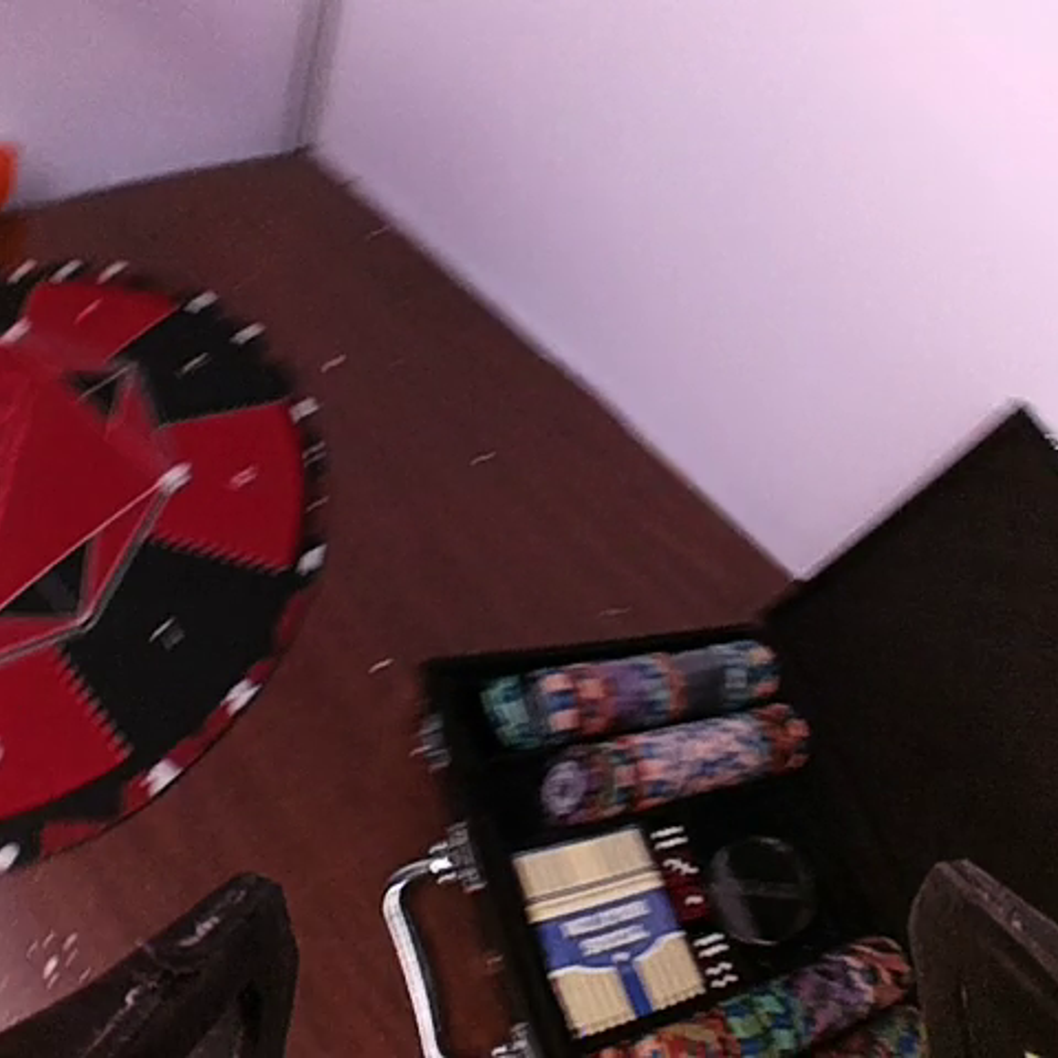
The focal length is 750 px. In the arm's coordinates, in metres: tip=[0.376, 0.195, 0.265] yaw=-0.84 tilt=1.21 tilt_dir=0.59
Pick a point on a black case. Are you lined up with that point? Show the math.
Black case: at (1010, 704)
Spot straight below the gripper: (403, 1041)
Error right in the picture ≈ 0.263 m
Error up in the picture ≈ 0.140 m
Picture right, in the arm's axes = (cos(yaw), sin(yaw)) = (cos(-0.84), sin(-0.84)) = (0.667, -0.745)
Picture up, in the arm's axes = (-sin(yaw), cos(yaw)) = (0.745, 0.667)
Move = error right × picture right + error up × picture up = 0.263 × (0.667, -0.745) + 0.140 × (0.745, 0.667) = (0.280, -0.103) m
Goal = tip + move = (0.376, 0.195) + (0.280, -0.103) = (0.656, 0.092) m
Distance to move = √(0.280² + (-0.103)²) = 0.298 m
Lined up (within 0.02 m)? 0.298 ≥ 0.02, so no
